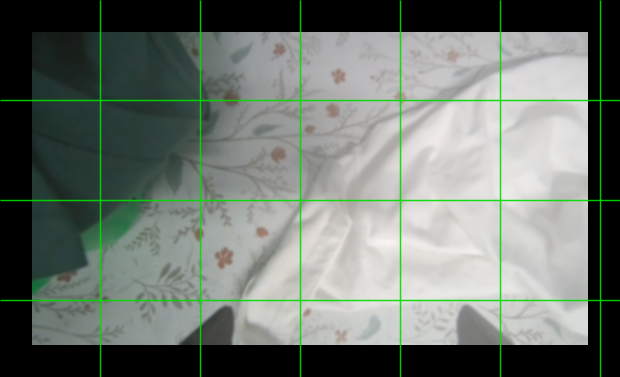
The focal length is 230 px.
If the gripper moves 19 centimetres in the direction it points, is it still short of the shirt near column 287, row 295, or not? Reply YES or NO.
NO
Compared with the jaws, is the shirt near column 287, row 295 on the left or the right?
It's left for the shirt near column 287, row 295.
